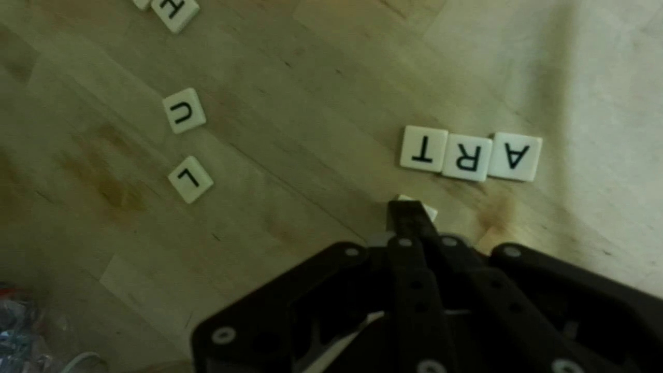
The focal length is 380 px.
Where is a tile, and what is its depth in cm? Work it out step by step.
Position in the image: (516, 148)
Opposite edges: (512, 178), (518, 134)
Apparent size = √((518 - 512)² + (178 - 134)²) = 44 px
Physical size ≈ 1.9 cm
Depth = focal length × physical size / apparent size = 380 × 1.9 / 44 = 16.4 cm
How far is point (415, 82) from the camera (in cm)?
17.0
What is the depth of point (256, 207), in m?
0.197
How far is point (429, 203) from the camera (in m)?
0.176
